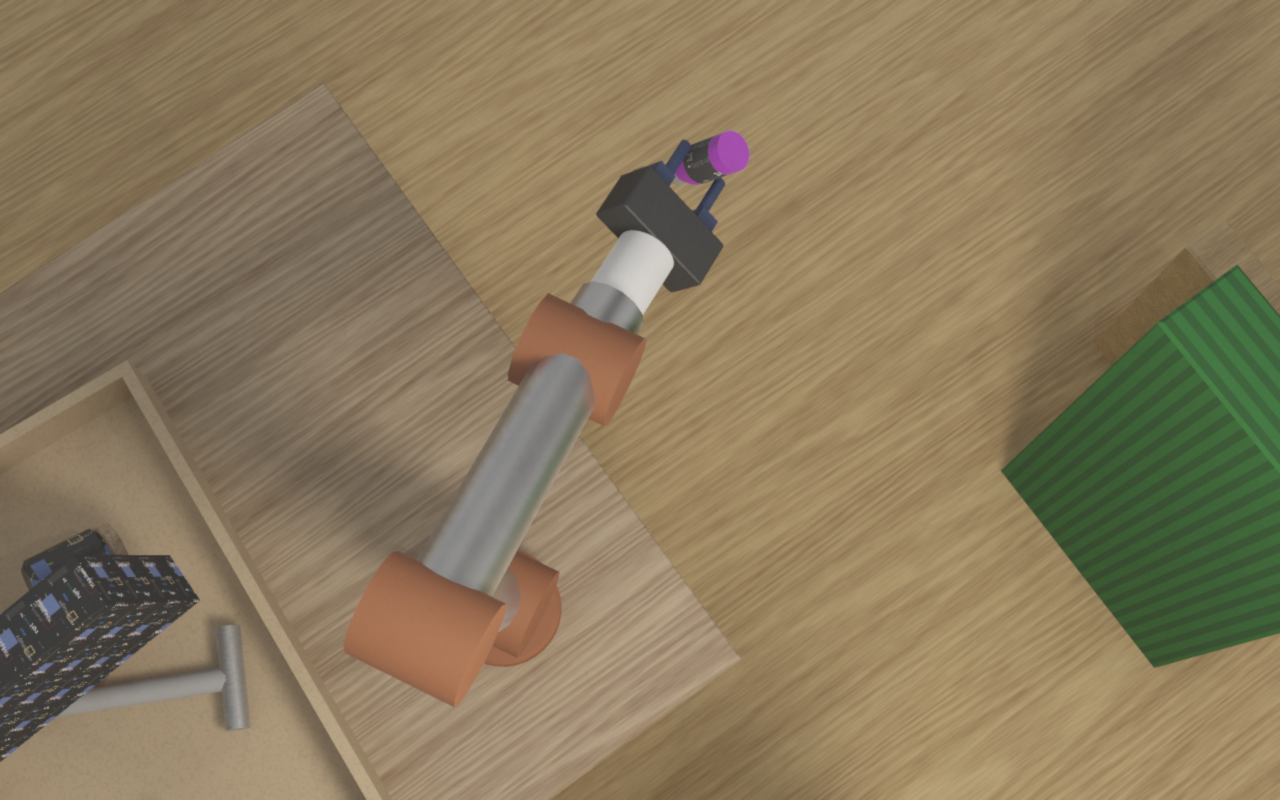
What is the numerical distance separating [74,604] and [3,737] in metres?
0.238

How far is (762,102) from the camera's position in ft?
8.859

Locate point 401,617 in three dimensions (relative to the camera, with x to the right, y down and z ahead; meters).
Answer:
(-0.194, 0.177, 1.430)

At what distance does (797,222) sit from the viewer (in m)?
2.656

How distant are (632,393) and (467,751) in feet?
2.729

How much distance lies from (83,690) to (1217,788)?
5.096 ft

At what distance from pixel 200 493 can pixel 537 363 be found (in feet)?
1.469

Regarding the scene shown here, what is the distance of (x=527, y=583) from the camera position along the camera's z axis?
1725 mm

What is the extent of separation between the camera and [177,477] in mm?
1946

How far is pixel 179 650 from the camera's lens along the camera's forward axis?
190.2 centimetres

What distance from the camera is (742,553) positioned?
2.542m

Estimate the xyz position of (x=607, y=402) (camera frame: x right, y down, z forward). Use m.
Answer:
(-0.031, 0.002, 1.656)

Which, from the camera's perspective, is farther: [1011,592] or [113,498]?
[1011,592]

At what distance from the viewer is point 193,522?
193.4 centimetres

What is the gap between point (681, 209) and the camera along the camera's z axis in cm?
177.0

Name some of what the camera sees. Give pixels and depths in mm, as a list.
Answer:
- hammer [184, 685]: 1869 mm

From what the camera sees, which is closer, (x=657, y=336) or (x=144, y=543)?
(x=144, y=543)

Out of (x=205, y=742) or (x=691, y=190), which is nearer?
(x=205, y=742)
